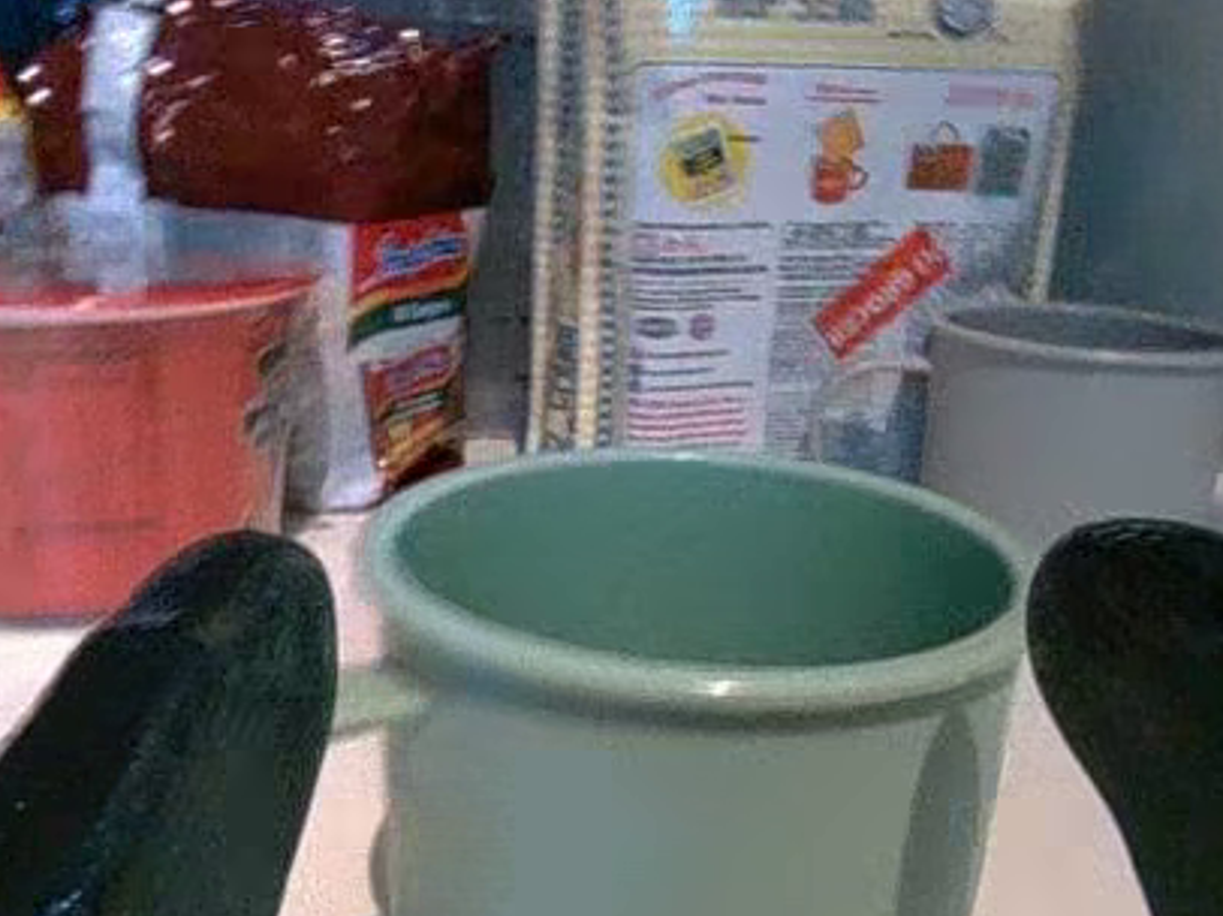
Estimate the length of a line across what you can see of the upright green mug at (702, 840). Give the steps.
Physical size: about 7.5 cm
Edge pixels: (387, 840), (986, 840)
Size in the image = 986 - 387 = 599 px
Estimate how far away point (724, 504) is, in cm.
19.8
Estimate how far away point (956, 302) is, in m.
0.377
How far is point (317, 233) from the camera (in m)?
0.383
